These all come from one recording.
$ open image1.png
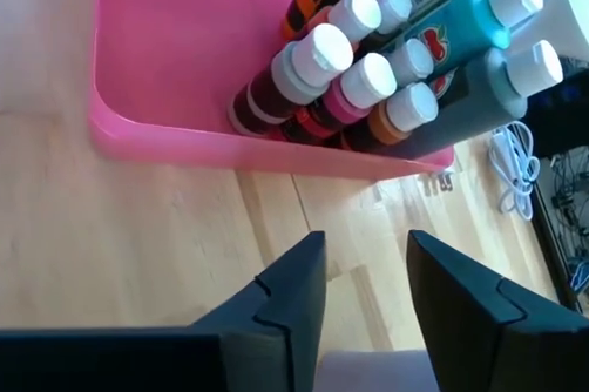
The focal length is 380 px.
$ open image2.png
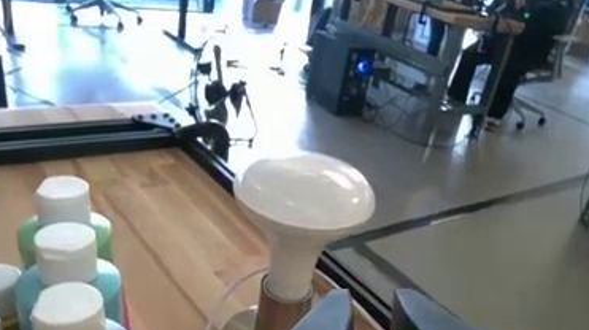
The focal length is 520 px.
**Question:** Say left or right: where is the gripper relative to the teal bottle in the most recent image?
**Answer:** right

